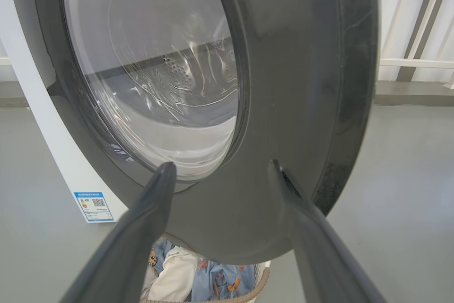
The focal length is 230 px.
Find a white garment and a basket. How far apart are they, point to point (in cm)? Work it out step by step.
White garment: at (171, 287), depth ≈ 42.2 cm
Basket: at (259, 280), depth ≈ 38.3 cm
Offset in the image plane ≈ 16.1 cm
Depth offset = 42.2 - 38.3 = 3.9 cm
Total distance = √(offset in the image plane² + depth offset²) = √(16.1² + 3.9²) = 16.6 cm
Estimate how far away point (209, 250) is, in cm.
25.4
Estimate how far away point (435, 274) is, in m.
0.51
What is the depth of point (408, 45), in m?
1.31
